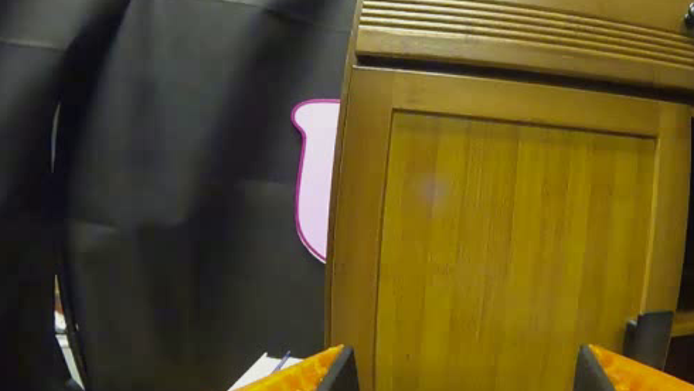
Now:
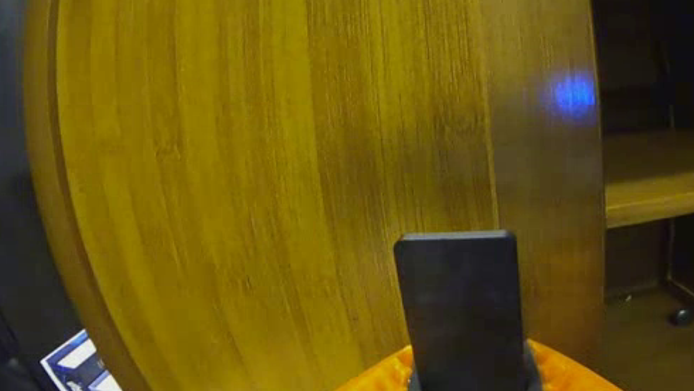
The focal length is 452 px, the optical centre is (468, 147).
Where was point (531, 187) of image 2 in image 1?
[668, 292]
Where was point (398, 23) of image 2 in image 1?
[633, 226]
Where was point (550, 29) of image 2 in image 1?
[685, 234]
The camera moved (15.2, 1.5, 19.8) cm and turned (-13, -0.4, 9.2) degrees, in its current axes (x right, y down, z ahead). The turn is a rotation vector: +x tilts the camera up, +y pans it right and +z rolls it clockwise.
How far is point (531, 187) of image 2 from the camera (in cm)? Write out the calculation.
In image 1: (668, 292)
Lens distortion: too large to triangulate
Depth by eye ≈ 13.3 cm
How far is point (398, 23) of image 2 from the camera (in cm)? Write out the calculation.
In image 1: (633, 226)
Lens distortion: too large to triangulate
Depth by eye ≈ 13.0 cm
